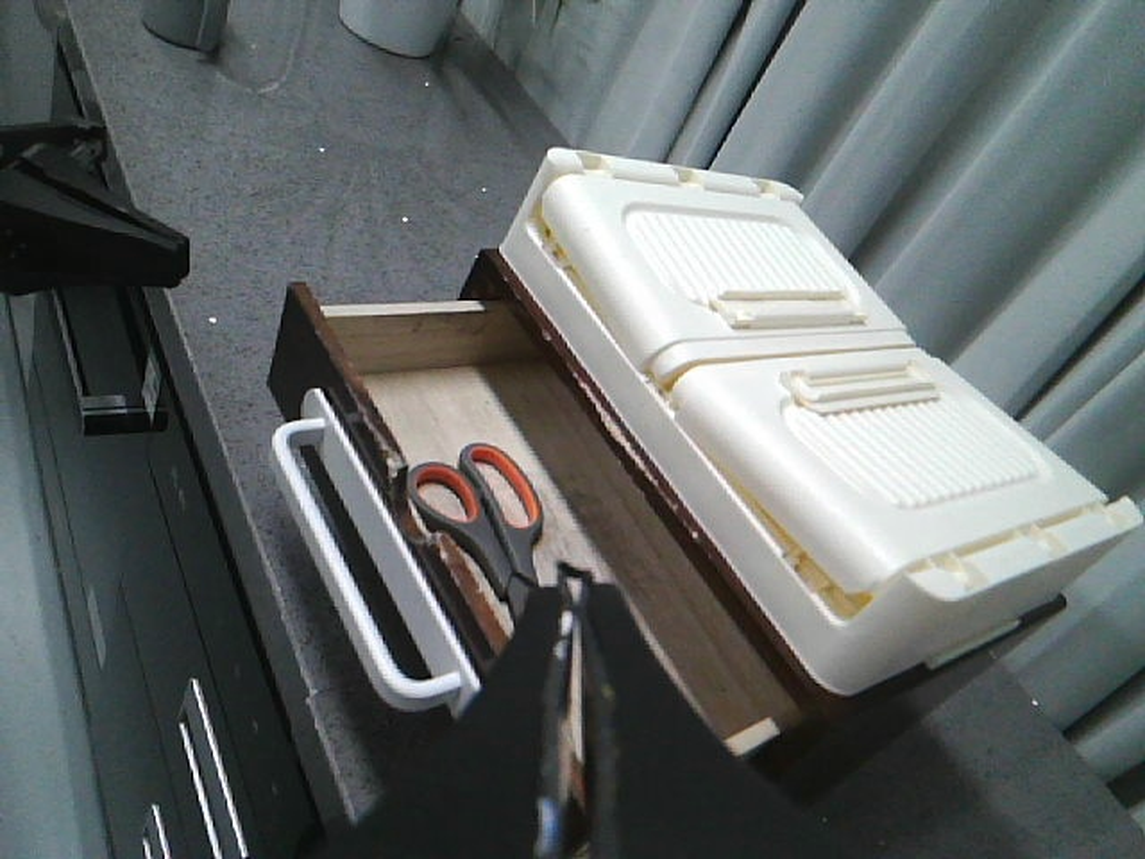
the long white handle located at (x=455, y=684) width estimate = 1.5 in.
spatial distance the long white handle located at (x=455, y=684) to the drawer located at (x=419, y=380) = 9.5 in.
depth reading for the long white handle located at (x=455, y=684) = 14.5 in.
range to the drawer located at (x=419, y=380) = 22.1 in.
